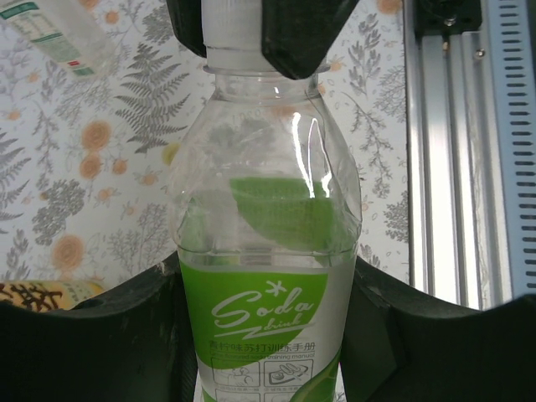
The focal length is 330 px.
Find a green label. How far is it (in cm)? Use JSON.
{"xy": [243, 310], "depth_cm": 9.0}
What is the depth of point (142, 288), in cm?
8.4
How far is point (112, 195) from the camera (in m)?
0.389
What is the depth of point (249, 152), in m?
0.080
